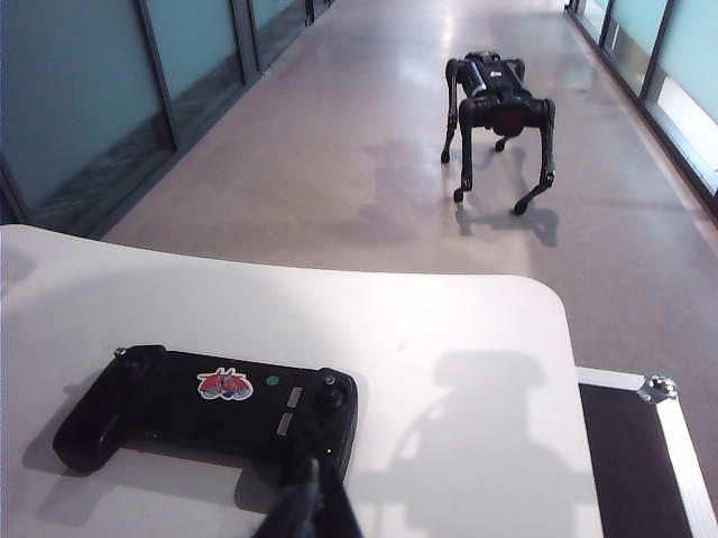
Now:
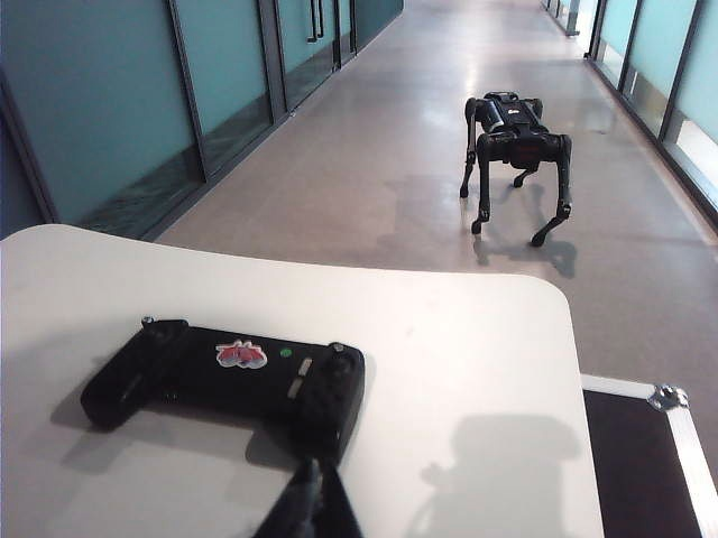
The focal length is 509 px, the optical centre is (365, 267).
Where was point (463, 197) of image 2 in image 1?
[445, 163]
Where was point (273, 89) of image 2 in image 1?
[243, 46]
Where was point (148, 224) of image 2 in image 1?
[119, 198]
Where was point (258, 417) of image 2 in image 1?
[247, 455]
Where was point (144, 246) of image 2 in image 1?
[113, 249]
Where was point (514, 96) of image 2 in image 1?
[496, 57]
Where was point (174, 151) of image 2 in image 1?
[141, 118]
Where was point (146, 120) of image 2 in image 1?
[109, 86]
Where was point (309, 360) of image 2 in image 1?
[298, 389]
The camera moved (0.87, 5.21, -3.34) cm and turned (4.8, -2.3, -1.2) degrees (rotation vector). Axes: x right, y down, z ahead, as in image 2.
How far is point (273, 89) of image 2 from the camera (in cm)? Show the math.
Match in image 1: (243, 46)
Lens distortion: small
With the camera's turn undone = (243, 46) rotated by (-4.8, 2.3, 1.2) degrees = (272, 94)
Shift in y = 94 − 89 = 5 px, too small to triangulate
Estimated depth ≈ 314.3 cm
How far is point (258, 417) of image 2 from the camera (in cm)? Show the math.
Match in image 1: (247, 455)
Lens distortion: small
With the camera's turn undone = (247, 455) rotated by (-4.8, 2.3, 1.2) degrees = (260, 501)
Shift in y = 501 − 417 = 84 px
Pixels from centre = 501 − 267 = 234 px
Depth = (focal length × move down − pixels from centre × move ahead) / shift = (509 × 5.21 − 234 × (-3.34)) / 84 = (2651.89 − (-781.56)) / 84 = 3433.45 / 84 = 40.9 cm
